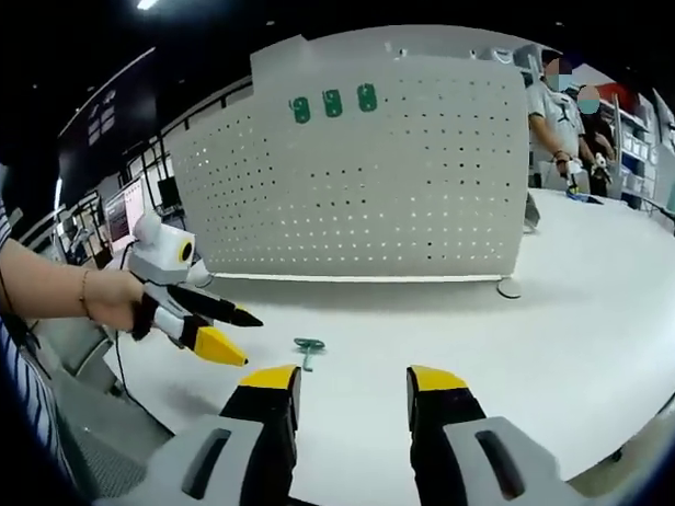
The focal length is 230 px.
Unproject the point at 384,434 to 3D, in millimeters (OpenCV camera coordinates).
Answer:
(44, 184, 178)

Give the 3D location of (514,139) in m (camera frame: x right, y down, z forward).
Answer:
(0.257, -0.171, 0.236)

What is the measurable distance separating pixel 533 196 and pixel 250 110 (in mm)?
1107

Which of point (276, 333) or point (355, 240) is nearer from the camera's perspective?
point (276, 333)

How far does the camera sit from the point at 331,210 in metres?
0.381

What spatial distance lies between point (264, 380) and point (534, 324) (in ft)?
1.183

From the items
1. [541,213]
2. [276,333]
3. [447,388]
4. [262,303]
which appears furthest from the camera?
[541,213]

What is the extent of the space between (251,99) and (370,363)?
451 mm

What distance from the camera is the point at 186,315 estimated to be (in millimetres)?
166

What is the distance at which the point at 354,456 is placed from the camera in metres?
0.161

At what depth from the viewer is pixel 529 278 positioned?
0.326 m

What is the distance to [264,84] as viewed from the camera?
2.243 m

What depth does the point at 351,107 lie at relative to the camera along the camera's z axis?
0.290m

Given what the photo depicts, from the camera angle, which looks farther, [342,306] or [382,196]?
[342,306]

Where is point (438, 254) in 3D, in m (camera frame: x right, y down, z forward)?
(0.170, 0.002, 0.363)

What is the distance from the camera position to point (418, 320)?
31.7 centimetres

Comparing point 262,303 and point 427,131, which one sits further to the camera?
point 262,303

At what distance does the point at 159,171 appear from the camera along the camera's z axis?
387.4 centimetres

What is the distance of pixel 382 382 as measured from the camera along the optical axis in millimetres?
238

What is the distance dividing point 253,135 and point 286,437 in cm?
41.7

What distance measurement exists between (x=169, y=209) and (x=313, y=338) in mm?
3085

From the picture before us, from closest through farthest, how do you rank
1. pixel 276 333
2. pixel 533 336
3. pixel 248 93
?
1. pixel 533 336
2. pixel 276 333
3. pixel 248 93

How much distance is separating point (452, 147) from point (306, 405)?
0.389 meters
